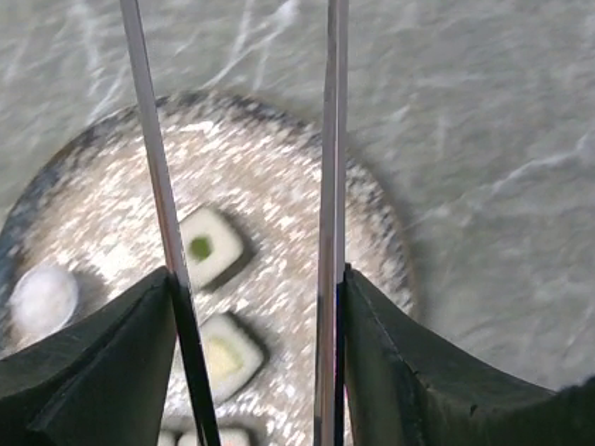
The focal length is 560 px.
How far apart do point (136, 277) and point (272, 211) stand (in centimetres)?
9.6

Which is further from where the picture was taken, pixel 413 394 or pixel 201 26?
pixel 201 26

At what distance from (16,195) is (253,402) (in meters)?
0.218

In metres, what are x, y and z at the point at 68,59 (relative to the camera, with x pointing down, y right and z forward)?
(-0.117, -0.164, 0.389)

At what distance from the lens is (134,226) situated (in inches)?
13.89

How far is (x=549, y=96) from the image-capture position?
334 mm

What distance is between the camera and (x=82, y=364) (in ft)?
0.270

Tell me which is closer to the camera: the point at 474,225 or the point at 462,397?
the point at 462,397

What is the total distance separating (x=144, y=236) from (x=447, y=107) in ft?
0.672

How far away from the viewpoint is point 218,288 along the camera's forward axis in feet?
1.113

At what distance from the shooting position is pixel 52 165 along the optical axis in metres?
0.357

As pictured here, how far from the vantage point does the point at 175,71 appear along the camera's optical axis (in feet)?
1.227

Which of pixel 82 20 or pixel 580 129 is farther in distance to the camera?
pixel 82 20

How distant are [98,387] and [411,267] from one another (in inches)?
9.66

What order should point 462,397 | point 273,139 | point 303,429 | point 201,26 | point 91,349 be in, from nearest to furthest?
point 462,397, point 91,349, point 303,429, point 273,139, point 201,26

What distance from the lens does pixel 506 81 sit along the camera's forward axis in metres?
0.339

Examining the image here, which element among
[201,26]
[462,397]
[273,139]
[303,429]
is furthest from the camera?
[201,26]

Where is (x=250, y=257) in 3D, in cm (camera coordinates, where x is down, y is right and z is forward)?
(2.1, -2.9, 33.9)

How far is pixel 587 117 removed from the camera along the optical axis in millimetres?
328

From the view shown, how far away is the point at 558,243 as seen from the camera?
0.321 m

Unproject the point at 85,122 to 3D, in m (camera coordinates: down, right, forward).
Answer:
(-0.070, -0.148, 0.379)

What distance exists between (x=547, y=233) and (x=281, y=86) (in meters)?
0.184

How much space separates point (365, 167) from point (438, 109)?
0.188 ft
